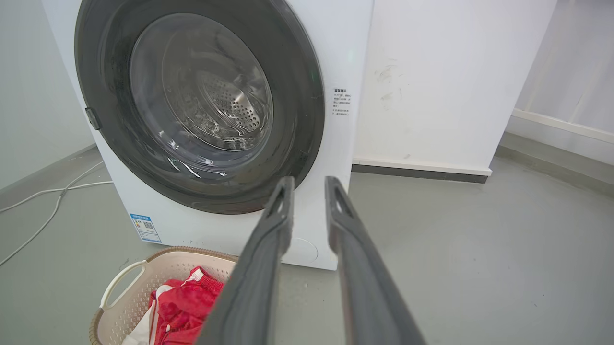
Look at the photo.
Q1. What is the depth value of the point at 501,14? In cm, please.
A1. roughly 78.2 cm

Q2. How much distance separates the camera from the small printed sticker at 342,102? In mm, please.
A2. roughly 422 mm

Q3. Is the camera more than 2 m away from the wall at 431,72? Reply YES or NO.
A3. NO

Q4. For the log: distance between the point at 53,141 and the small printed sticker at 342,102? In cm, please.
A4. roughly 141.3 cm

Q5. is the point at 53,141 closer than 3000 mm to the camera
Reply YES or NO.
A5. YES

